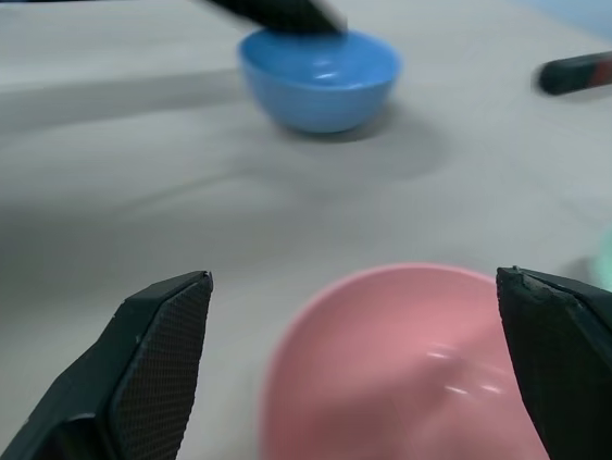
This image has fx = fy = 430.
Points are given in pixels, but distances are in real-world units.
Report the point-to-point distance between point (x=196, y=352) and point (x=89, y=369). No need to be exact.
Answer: Around 29 millimetres
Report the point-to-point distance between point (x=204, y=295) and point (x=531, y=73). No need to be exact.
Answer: Around 535 millimetres
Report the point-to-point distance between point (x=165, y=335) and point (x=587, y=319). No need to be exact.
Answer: Around 70 millimetres
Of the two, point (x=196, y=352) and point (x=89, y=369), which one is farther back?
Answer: Point (x=196, y=352)
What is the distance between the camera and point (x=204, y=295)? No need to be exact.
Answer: Around 98 millimetres
